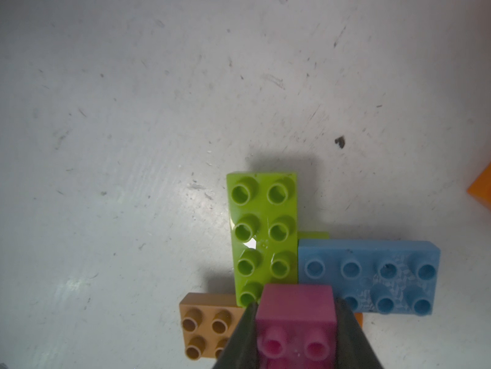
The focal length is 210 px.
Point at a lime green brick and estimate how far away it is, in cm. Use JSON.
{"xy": [262, 194], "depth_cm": 8.7}
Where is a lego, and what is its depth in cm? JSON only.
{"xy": [383, 274], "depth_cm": 8.7}
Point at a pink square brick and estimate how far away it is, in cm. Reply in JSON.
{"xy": [295, 318], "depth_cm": 7.8}
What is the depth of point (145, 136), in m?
0.10
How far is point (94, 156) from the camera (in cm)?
10.6
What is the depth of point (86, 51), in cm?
9.5
